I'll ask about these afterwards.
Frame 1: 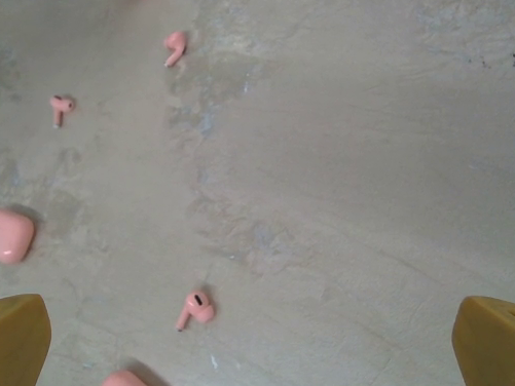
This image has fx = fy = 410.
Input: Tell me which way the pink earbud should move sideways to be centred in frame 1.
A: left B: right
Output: B
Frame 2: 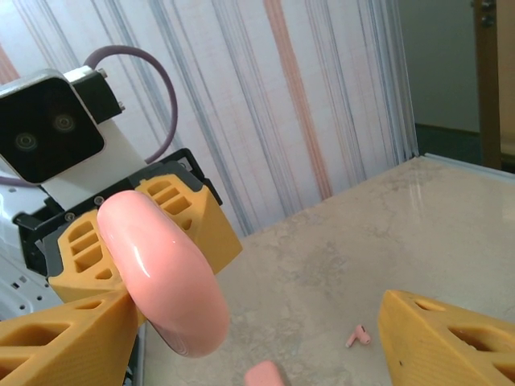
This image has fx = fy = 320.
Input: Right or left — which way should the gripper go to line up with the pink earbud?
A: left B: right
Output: B
